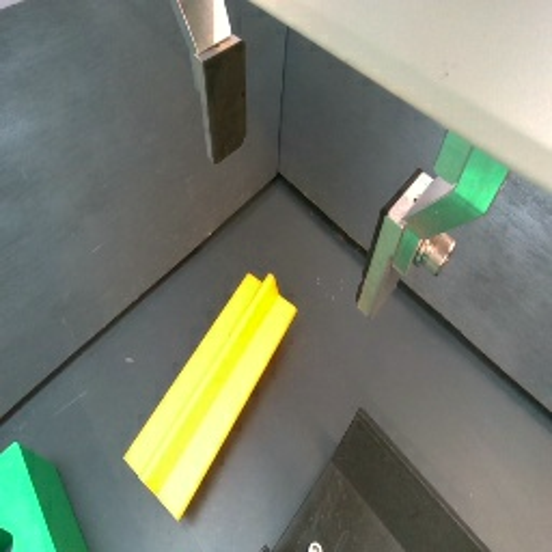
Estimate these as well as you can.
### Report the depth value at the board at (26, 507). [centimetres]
Somewhere near 21.0 centimetres.

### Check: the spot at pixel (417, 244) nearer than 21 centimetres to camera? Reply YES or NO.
YES

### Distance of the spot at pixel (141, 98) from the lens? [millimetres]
Somewhere near 323 millimetres.

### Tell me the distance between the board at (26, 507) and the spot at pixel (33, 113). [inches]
Best guess: 9.0 inches.

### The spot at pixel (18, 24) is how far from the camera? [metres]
I'd estimate 0.274 metres.

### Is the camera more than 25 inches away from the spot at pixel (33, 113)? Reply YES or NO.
NO

